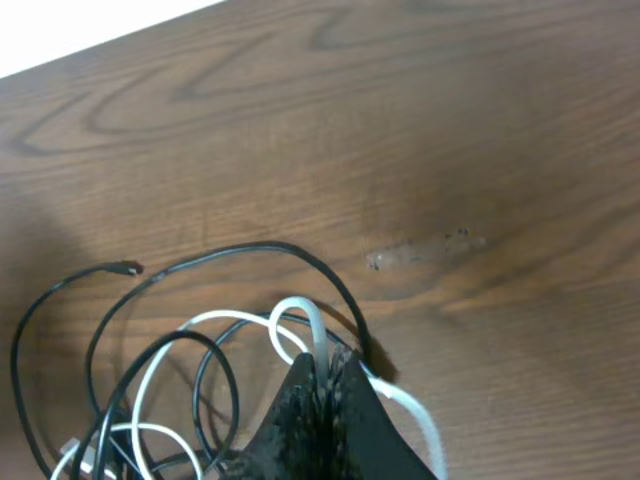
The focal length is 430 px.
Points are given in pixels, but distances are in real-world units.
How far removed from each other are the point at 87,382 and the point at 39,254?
0.449 ft

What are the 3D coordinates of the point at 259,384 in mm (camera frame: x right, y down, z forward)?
(-42, 101, 301)

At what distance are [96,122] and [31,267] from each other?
0.154 metres

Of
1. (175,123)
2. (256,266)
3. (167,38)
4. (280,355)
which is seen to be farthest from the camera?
(167,38)

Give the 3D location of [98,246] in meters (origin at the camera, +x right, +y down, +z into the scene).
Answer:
(-0.195, 0.005, 0.375)

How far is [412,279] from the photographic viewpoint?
30.0 centimetres

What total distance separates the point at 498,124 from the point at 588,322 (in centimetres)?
15.1

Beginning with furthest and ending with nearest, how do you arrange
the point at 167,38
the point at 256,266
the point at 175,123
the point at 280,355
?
the point at 167,38 > the point at 175,123 > the point at 256,266 > the point at 280,355

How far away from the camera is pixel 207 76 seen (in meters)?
0.411

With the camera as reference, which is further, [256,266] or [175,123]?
[175,123]

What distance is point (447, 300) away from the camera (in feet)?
0.950

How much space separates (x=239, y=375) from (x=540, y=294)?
210 millimetres

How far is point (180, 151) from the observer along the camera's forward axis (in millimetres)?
388

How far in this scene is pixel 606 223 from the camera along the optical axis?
0.923 ft

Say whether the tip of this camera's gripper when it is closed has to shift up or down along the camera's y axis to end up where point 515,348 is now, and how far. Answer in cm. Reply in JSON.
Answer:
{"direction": "down", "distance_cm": 3.3}

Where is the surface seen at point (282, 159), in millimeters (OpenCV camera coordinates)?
(-32, -67, 359)

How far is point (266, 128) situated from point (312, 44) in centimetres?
9.3

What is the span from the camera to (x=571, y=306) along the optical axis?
0.270 meters

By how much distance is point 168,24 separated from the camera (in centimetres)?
44.9

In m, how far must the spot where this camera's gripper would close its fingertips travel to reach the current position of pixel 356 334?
0.206

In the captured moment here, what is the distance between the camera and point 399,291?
29.9 centimetres

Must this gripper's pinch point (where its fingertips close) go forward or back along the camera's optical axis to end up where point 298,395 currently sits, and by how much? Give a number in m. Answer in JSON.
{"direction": "back", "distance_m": 0.018}

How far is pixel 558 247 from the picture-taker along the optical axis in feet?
0.931

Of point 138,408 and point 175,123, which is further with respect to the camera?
point 175,123

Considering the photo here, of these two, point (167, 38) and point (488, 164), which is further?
point (167, 38)

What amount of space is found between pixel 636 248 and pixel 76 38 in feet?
1.779

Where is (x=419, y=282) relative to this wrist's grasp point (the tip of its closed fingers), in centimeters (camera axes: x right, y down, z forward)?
(7.0, -0.6, 20.3)
